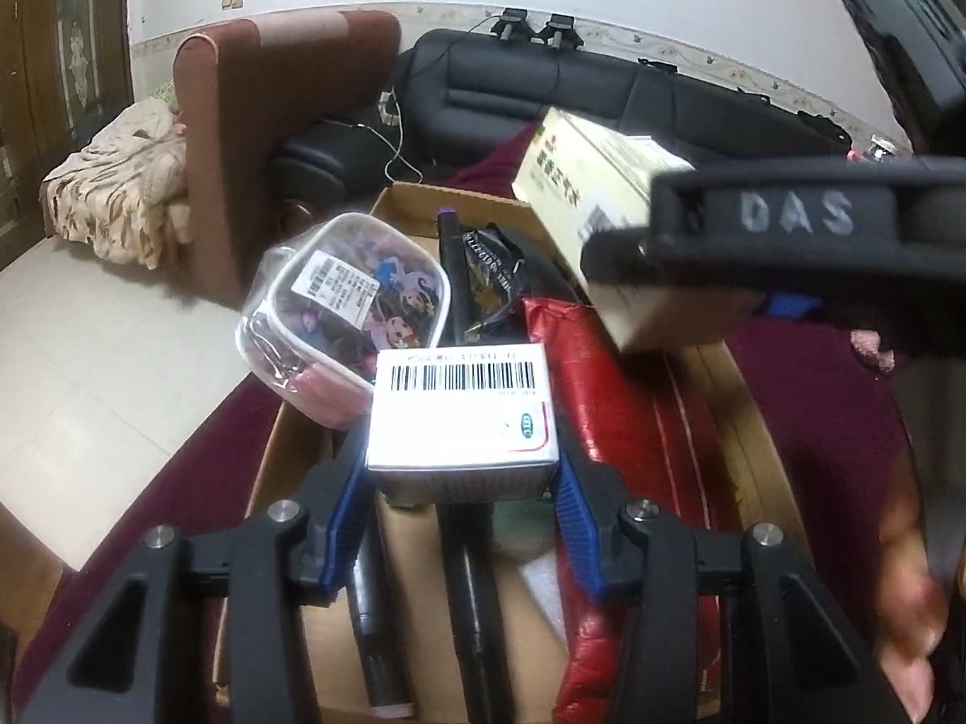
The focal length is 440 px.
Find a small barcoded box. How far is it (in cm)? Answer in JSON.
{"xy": [462, 421], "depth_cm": 10.1}
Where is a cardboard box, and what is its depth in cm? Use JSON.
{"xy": [537, 657], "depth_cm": 11.6}
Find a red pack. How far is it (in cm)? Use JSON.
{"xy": [639, 418], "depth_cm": 13.6}
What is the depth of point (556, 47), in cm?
132.5
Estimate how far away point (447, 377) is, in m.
0.109
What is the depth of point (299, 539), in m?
0.070
